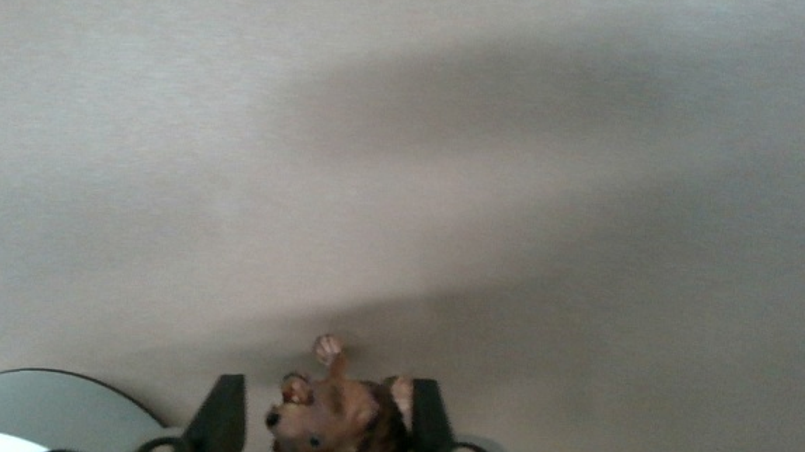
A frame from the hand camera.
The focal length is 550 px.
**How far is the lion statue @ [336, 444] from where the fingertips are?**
Distance from the claw tips to the lion statue @ [336, 444] is estimated at 0.036m.

